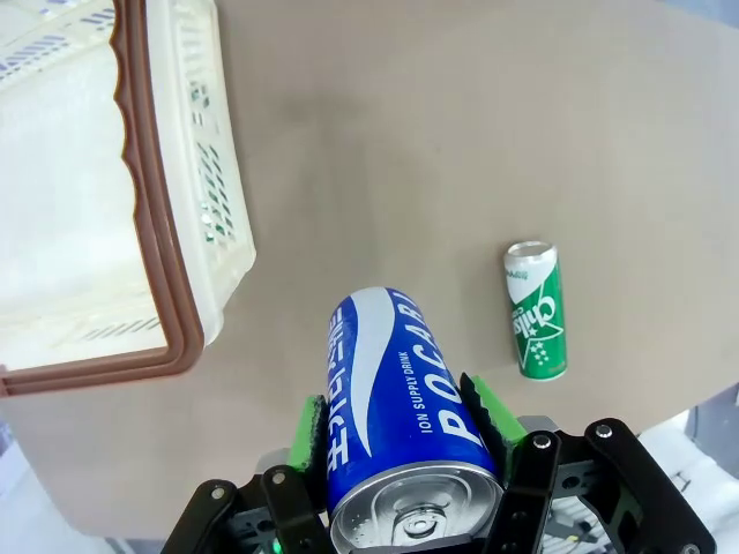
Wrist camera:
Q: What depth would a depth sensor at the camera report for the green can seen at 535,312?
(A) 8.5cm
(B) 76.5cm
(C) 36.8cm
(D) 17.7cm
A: (C)
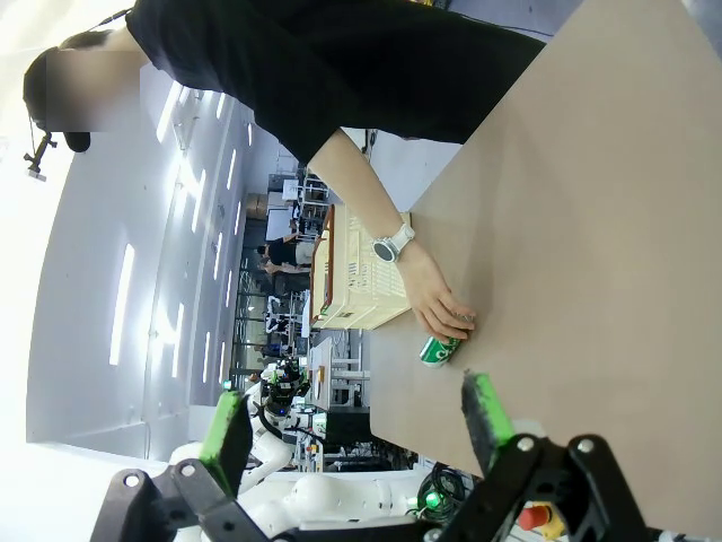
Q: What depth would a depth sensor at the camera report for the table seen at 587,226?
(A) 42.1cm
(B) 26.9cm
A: (A)
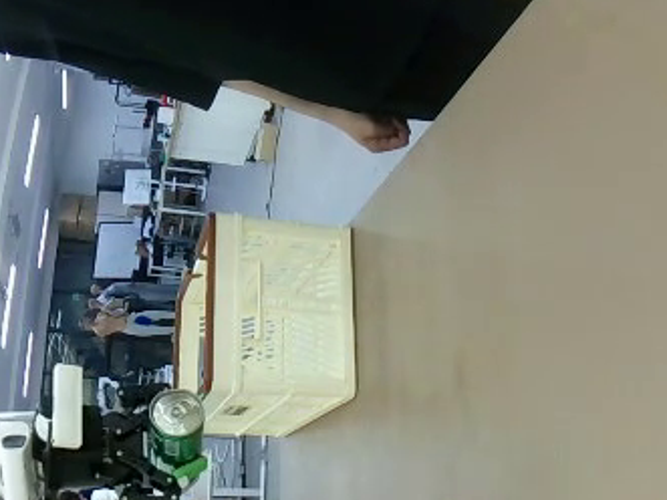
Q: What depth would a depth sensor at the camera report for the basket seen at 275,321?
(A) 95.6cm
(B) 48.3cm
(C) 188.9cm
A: (A)
